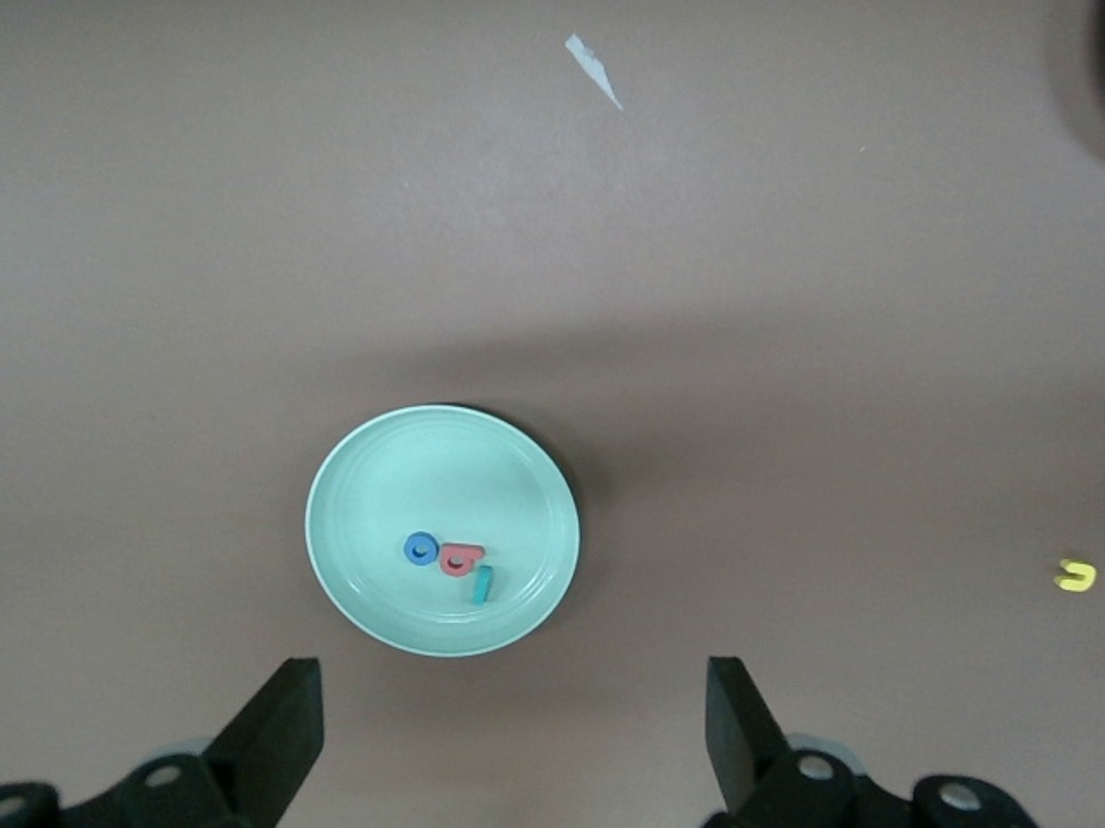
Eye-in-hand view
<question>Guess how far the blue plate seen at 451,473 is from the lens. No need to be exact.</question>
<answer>19 in</answer>
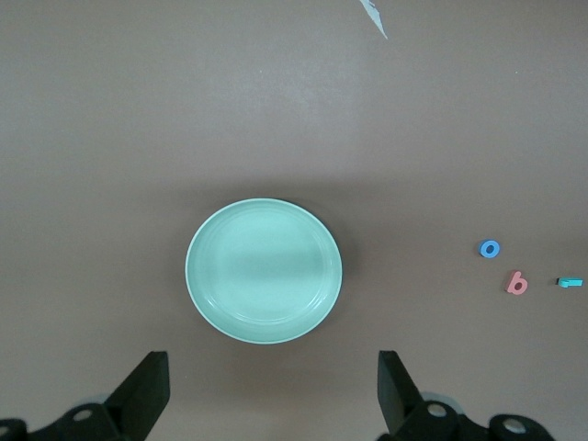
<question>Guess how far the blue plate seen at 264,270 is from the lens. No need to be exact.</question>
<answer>19 in</answer>
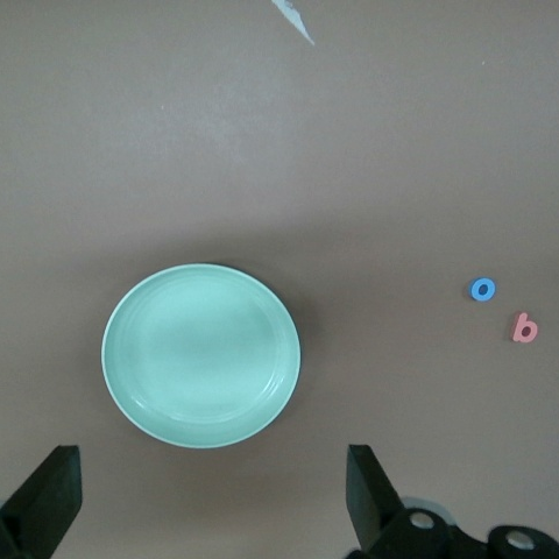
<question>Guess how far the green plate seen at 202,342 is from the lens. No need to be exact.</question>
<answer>19 in</answer>
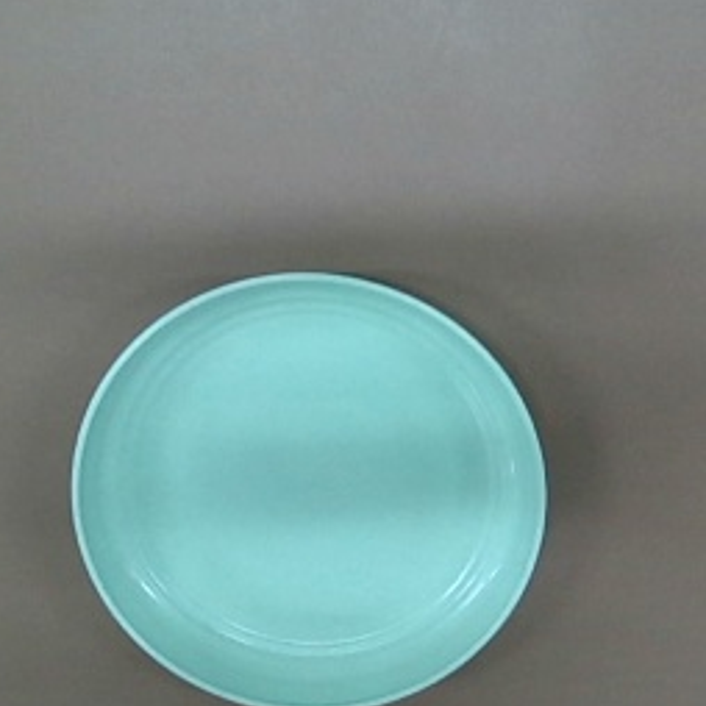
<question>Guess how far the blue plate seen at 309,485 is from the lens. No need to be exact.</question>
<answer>19 in</answer>
